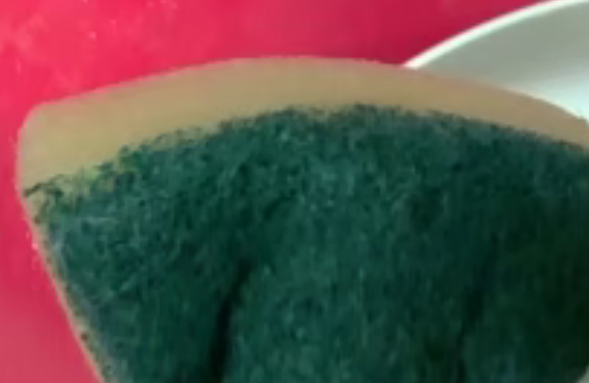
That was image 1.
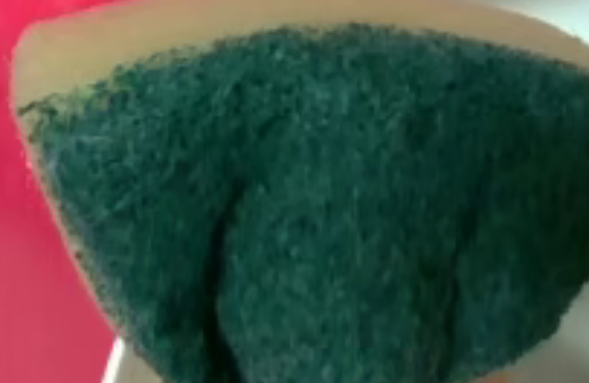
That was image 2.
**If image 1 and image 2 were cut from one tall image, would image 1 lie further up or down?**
up

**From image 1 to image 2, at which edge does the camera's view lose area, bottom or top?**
top

